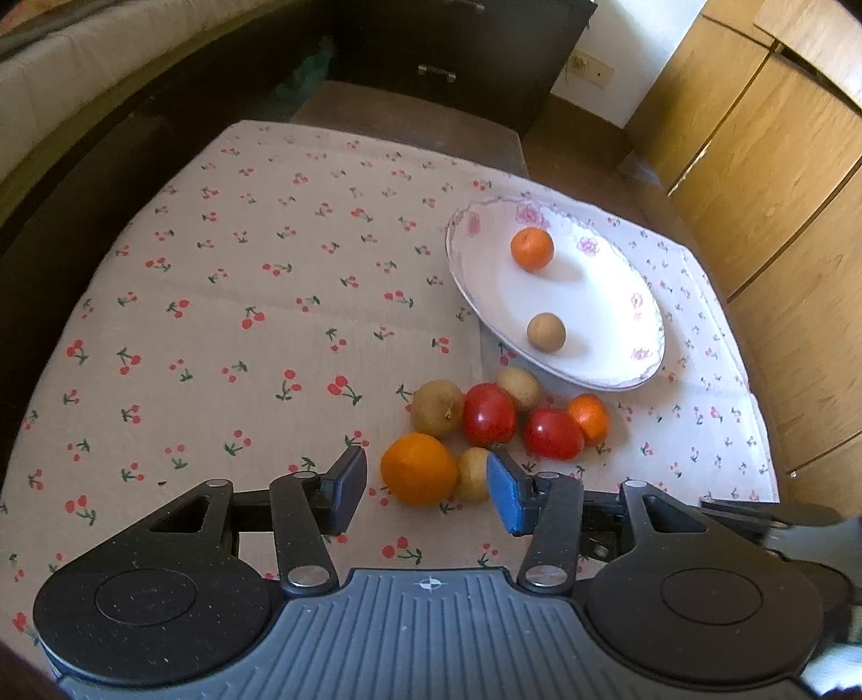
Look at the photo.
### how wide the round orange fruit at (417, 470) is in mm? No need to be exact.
32

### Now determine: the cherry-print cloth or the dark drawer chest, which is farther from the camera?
dark drawer chest

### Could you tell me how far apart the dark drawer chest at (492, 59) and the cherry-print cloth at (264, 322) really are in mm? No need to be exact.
864

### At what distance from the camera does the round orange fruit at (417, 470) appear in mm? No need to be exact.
176

